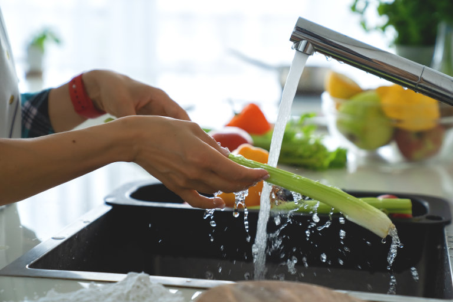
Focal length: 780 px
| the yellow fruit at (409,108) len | 98 millimeters |
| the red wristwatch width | 23 millimeters |
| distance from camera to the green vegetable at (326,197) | 828 millimeters |
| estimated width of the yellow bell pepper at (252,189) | 74 millimeters |
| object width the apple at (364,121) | 83 millimeters |
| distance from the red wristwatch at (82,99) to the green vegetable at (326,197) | 352 millimeters |
